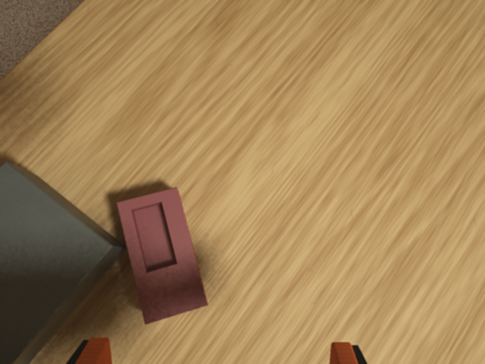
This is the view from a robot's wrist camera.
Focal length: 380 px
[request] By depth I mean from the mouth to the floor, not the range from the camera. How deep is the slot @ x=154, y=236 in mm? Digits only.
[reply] 9
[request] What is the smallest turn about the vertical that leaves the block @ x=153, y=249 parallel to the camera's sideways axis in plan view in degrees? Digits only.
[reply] 74
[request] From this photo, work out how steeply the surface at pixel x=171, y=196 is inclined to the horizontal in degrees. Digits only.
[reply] 0
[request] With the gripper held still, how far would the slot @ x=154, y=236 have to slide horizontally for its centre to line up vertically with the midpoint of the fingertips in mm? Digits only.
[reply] 55
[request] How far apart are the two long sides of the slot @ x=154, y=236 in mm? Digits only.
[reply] 17
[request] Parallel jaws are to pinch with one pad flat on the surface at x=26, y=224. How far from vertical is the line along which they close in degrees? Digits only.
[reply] 0
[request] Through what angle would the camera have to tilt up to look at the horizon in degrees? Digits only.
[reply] 78
